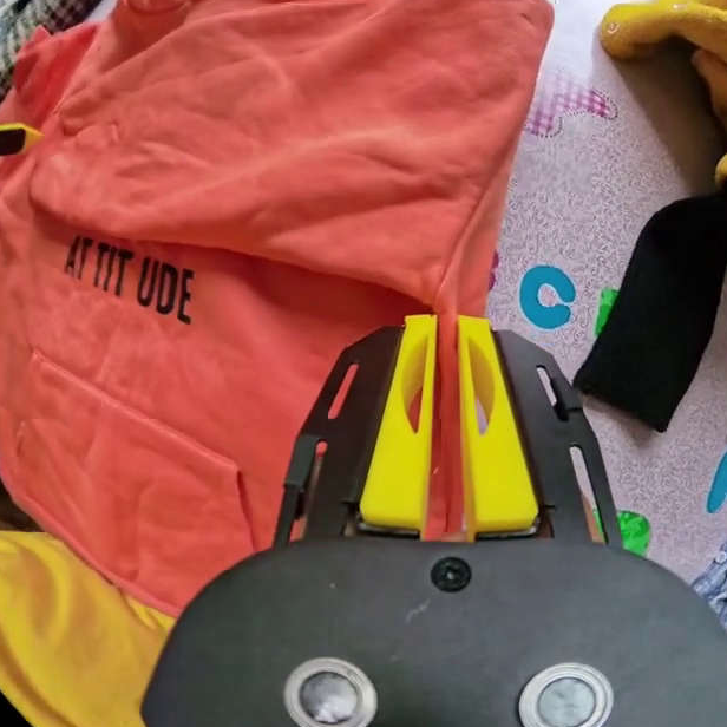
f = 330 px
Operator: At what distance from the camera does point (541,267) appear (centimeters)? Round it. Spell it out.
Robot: Twenty-two centimetres
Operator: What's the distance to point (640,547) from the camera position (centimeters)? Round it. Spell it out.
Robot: Twenty-three centimetres
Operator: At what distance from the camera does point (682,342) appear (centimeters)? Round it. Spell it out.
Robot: Nineteen centimetres
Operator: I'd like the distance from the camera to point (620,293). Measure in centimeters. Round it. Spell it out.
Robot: Twenty-one centimetres
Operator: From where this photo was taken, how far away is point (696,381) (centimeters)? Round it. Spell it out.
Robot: Twenty-one centimetres
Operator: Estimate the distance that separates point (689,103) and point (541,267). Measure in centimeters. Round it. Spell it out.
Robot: Thirty-one centimetres
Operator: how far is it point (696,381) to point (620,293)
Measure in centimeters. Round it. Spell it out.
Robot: Thirteen centimetres
